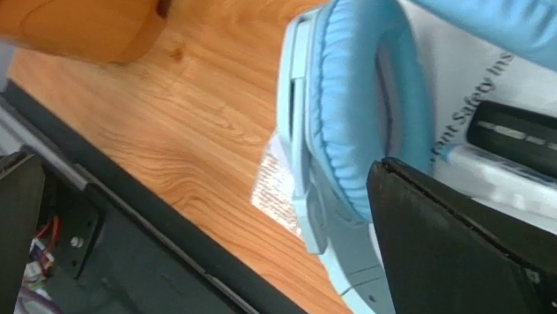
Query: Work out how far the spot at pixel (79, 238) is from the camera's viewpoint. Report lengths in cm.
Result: 52.5 centimeters
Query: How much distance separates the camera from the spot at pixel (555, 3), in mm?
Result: 206 millimeters
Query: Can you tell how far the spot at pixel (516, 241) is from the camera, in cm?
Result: 9.6 centimeters
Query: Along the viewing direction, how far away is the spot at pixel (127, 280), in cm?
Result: 48.0 centimeters
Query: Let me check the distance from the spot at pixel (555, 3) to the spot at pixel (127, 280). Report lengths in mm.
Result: 388 millimeters
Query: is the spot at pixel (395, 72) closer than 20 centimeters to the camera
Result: No
